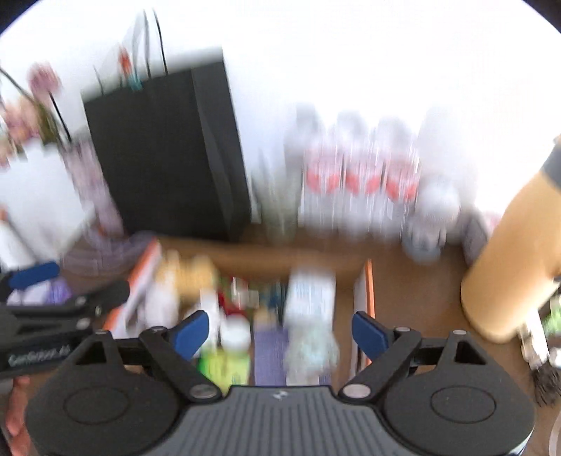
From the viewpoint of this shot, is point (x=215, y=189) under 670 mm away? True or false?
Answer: true
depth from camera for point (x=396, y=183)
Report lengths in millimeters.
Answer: Around 362 mm.
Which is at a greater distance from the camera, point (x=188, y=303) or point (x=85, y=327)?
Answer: Point (x=188, y=303) is more distant.
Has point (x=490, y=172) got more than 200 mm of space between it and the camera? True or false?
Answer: true
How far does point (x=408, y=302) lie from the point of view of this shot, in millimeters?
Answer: The camera is 366 mm from point (x=408, y=302).
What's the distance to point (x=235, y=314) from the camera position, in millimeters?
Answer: Roughly 351 mm from the viewpoint.
